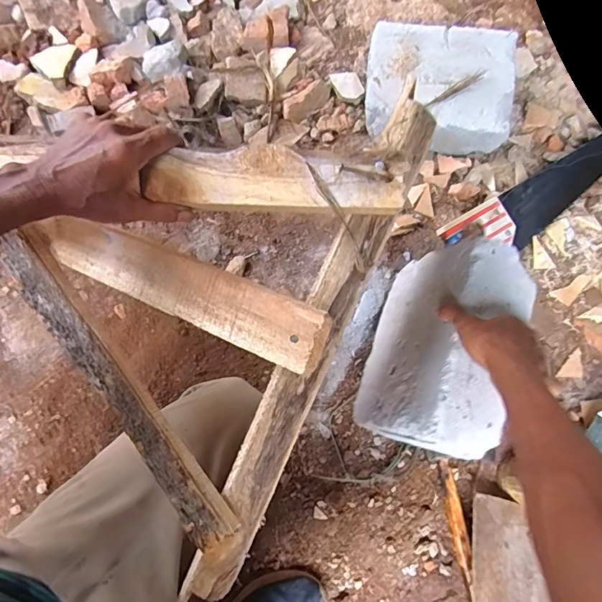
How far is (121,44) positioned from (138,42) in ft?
0.11

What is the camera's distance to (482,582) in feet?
1.92

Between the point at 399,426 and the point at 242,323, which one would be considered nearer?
the point at 242,323

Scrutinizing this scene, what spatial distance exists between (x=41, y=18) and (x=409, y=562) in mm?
1244

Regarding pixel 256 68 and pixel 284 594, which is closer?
pixel 284 594

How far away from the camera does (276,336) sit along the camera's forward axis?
0.39 meters

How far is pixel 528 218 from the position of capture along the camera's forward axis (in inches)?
30.54

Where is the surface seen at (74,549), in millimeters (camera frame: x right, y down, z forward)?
(-221, 242, 424)

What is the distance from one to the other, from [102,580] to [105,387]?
180 millimetres

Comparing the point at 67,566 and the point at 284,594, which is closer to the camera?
the point at 67,566

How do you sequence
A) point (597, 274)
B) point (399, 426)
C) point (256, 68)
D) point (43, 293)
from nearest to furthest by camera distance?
point (43, 293)
point (399, 426)
point (597, 274)
point (256, 68)

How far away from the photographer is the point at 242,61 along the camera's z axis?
34.00 inches

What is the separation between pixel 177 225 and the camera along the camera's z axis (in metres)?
0.78

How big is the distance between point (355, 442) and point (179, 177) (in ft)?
1.58

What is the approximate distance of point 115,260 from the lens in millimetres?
459

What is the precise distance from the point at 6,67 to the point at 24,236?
2.038ft

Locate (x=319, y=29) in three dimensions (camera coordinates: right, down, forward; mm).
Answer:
(38, -565, 903)

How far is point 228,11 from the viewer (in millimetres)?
915

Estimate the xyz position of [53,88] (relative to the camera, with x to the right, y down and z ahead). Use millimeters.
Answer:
(-492, -423, 861)

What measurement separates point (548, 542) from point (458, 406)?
212 millimetres

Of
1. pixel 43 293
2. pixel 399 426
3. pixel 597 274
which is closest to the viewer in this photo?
pixel 43 293

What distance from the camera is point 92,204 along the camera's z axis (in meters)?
0.37

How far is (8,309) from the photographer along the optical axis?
730 mm
